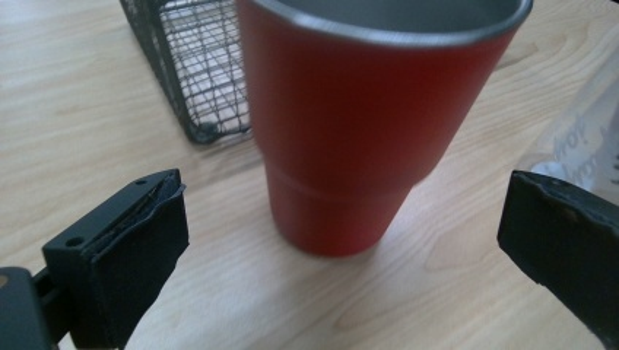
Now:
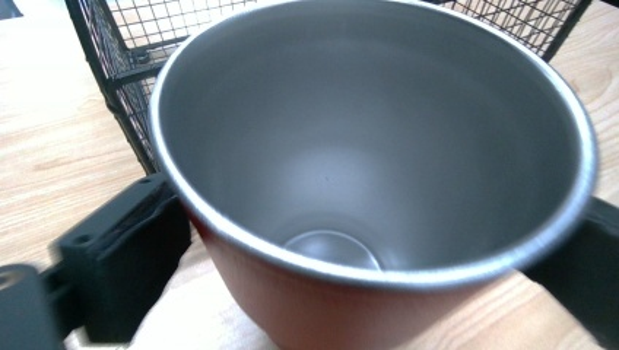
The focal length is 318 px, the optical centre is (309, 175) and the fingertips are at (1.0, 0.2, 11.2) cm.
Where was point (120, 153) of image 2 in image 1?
[135, 101]
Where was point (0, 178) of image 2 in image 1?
[23, 122]
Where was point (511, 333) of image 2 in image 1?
[483, 224]
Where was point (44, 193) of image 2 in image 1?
[68, 132]
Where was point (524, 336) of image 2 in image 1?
[493, 226]
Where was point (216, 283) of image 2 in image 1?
[232, 198]
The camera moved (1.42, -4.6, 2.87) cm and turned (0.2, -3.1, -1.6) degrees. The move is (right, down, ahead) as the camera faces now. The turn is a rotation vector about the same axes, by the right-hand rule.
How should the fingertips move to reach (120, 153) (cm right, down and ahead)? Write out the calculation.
In image 1: (135, 101)
Lens distortion: small
With the camera's turn undone = (135, 101) rotated by (-0.2, 3.1, 1.6) degrees = (159, 100)
Parallax in y = 100 - 153 = -53 px
Pixels from centre = 100 - 175 = -75 px
Depth = (focal length · move down - pixels from centre · move ahead) / parallax = (318 · (-4.6) - (-75) · 2.87) / (-53) = (-1462.8 - (-215.25)) / (-53) = -1247.55 / (-53) = 23.5 cm
Right of the camera ≈ -14.2 cm
Down from the camera ≈ -1.6 cm
From the fingertips = (right, down, depth) - fingertips = (-14.2, -1.6, 23.5) - (1.0, 0.2, 11.2) = (-15.2, -1.8, 12.3) cm
Between the fingers? no
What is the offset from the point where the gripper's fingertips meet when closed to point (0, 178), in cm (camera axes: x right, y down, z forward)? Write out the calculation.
In image 1: (23, 122)
Lens distortion: small
With the camera's turn undone = (23, 122) rotated by (-0.2, 3.1, 1.6) degrees = (54, 118)
Parallax in y = 118 - 178 = -60 px
Pixels from centre = 118 - 175 = -57 px
Depth = (focal length · move down - pixels from centre · move ahead) / parallax = (318 · (-4.6) - (-57) · 2.87) / (-60) = (-1462.8 - (-163.59)) / (-60) = -1299.21 / (-60) = 21.7 cm
Right of the camera ≈ -21.3 cm
Down from the camera ≈ 0.2 cm
From the fingertips = (right, down, depth) - fingertips = (-21.3, 0.2, 21.7) - (1.0, 0.2, 11.2) = (-22.3, 0.0, 10.5) cm
Between the fingers? no
